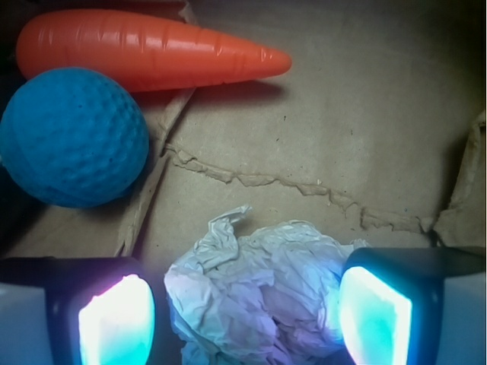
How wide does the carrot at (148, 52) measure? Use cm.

2

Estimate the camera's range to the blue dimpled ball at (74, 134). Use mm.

58

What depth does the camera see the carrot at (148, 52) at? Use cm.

8

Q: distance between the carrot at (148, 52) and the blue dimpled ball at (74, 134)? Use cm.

4

